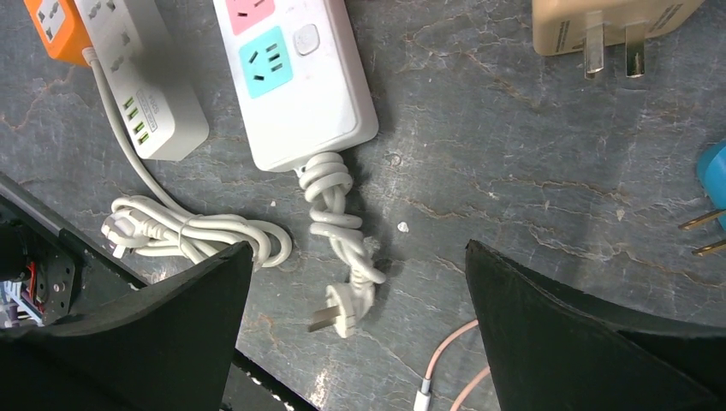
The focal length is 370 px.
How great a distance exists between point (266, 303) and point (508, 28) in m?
0.237

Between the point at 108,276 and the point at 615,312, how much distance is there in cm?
40.9

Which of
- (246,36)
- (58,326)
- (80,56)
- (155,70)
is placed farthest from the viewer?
(80,56)

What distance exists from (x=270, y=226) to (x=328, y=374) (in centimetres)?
11.1

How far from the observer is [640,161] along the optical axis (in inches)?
6.77

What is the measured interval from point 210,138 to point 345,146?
0.129 m

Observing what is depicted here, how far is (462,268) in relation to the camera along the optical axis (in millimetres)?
212

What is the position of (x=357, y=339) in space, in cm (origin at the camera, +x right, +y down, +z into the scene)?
(-0.3, 8.8, 24.5)

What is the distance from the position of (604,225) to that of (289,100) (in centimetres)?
18.0

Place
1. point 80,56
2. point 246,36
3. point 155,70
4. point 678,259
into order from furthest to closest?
1. point 80,56
2. point 155,70
3. point 246,36
4. point 678,259

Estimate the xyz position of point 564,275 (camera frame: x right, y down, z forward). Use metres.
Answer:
(0.105, 0.035, 0.190)

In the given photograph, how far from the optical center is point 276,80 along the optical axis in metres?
0.218

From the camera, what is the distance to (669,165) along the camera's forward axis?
16.8cm

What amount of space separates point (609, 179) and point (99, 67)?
393 mm

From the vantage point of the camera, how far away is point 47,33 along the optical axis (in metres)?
0.316

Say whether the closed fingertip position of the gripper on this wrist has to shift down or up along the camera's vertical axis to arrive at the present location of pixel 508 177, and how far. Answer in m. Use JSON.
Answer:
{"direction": "up", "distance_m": 0.033}

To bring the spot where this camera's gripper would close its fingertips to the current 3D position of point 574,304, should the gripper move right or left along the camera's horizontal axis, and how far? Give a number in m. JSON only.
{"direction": "right", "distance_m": 0.050}

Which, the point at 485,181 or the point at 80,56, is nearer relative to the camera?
the point at 485,181

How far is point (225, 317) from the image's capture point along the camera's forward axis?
0.121 m

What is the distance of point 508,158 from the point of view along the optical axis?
197 mm

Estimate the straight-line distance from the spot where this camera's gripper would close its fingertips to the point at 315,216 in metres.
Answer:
0.075

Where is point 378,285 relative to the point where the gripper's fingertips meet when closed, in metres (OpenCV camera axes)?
(0.012, 0.033, 0.085)

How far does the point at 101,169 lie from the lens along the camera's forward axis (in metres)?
0.349

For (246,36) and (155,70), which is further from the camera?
(155,70)

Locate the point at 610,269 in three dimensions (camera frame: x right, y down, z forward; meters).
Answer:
(0.123, 0.031, 0.181)

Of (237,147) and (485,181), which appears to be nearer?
(485,181)

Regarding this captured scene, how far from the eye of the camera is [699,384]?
5.0cm
